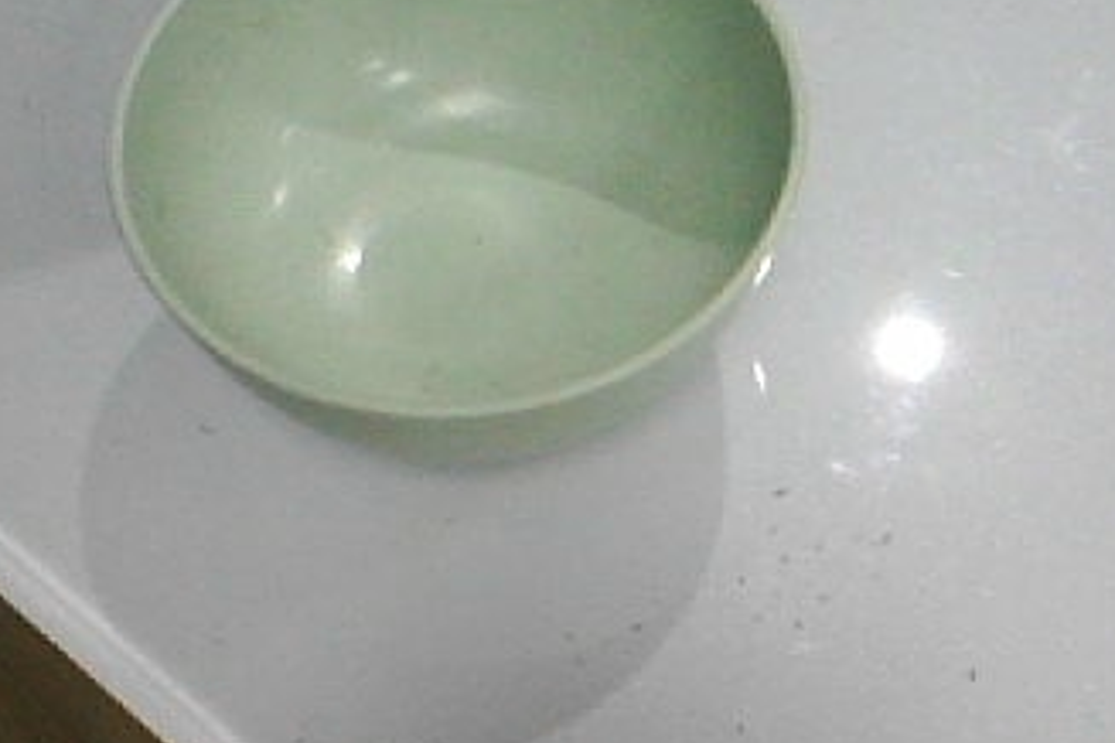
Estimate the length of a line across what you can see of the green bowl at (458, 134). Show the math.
True span ≈ 12.8 cm
Edges: (114, 146), (796, 146)
Apparent span = 796 - 114 = 682 px
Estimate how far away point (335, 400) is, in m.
0.30
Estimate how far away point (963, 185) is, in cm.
38.1
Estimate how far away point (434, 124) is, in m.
0.37
